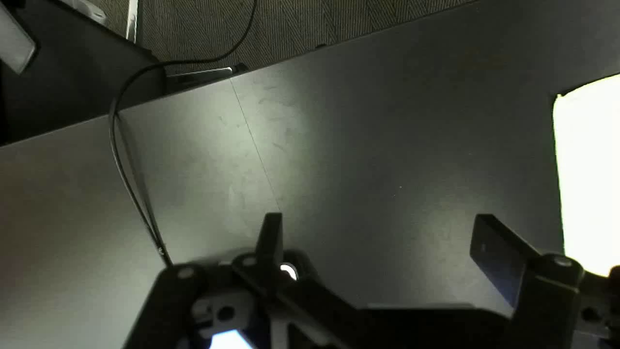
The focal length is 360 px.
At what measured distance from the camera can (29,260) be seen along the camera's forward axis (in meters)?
0.826

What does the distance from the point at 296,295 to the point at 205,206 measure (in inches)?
22.96

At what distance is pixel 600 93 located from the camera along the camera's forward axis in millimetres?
429

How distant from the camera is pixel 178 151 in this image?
1.965 ft

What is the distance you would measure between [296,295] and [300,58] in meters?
0.437

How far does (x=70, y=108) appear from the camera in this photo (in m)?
0.945

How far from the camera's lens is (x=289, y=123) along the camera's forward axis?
20.95 inches

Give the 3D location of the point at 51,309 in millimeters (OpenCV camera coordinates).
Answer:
(-658, 336, 899)

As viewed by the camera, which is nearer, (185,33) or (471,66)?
(471,66)

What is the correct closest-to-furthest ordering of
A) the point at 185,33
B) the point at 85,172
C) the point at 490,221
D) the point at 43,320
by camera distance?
the point at 490,221 < the point at 85,172 < the point at 43,320 < the point at 185,33

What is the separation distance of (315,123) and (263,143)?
91 mm

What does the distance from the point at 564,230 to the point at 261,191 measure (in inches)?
18.21

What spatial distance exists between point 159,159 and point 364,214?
1.186 feet

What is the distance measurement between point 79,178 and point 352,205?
0.517 metres

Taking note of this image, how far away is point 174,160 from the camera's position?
610mm

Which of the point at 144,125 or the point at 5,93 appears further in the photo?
the point at 5,93

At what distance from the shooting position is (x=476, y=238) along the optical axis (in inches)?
6.16

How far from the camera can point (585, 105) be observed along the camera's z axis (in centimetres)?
43.8

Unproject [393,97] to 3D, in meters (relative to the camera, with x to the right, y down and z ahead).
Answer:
(0.110, -0.107, 0.482)

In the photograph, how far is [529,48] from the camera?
0.424 metres

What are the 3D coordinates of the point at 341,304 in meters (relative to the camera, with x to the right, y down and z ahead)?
(0.007, 0.032, 0.088)

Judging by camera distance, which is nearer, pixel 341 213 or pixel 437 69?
pixel 437 69

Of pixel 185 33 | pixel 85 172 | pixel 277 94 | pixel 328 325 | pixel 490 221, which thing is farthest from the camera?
pixel 185 33
